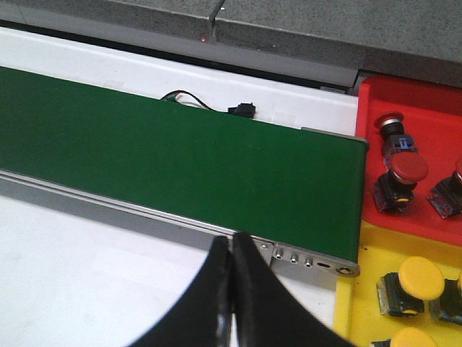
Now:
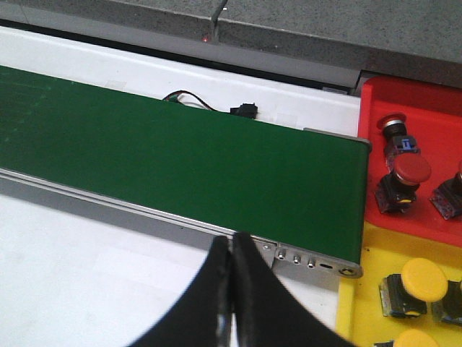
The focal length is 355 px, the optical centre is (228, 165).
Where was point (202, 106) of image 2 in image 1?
[200, 106]
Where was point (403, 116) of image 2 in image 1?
[400, 115]
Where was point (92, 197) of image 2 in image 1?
[90, 197]
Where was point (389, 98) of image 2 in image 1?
[387, 97]
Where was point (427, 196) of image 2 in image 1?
[425, 195]
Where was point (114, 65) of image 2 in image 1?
[112, 65]
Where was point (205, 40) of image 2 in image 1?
[203, 40]
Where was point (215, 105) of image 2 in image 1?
[213, 104]
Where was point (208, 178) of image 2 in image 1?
[206, 178]
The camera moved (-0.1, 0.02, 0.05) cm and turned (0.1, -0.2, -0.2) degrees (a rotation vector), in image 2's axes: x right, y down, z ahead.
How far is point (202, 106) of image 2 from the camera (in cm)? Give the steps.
Same point in image 1: (200, 106)
Lens distortion: small
Corrected for the turn = (200, 106) rotated by (-0.1, 0.2, 0.2) degrees = (201, 107)
Parallax in x = 201 - 202 = -1 px, too small to triangulate
Estimated depth ~ 54.0 cm
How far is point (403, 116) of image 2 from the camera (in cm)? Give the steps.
Same point in image 1: (400, 115)
Lens distortion: small
Corrected for the turn = (400, 115) rotated by (-0.1, 0.2, 0.2) degrees = (402, 116)
Parallax in x = 402 - 403 = -1 px, too small to triangulate
Estimated depth ~ 47.1 cm
